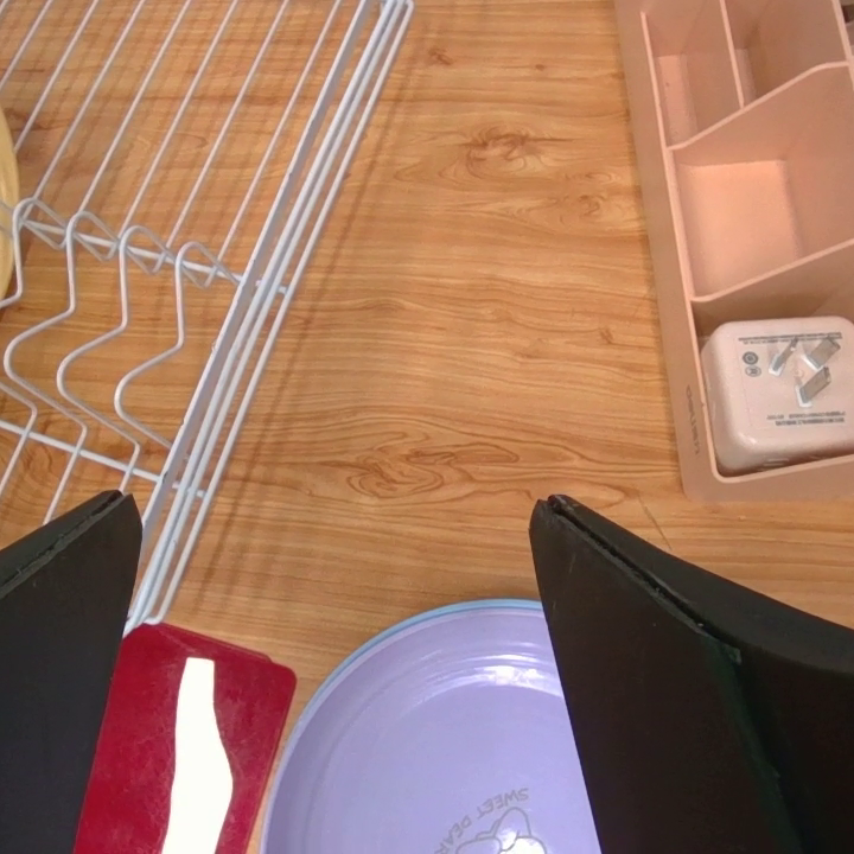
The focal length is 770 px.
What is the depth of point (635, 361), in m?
0.375
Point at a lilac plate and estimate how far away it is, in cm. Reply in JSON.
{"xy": [457, 747], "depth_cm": 32.2}
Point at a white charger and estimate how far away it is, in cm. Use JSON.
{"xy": [785, 393], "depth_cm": 29.9}
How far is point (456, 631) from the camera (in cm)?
32.3
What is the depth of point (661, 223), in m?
0.367
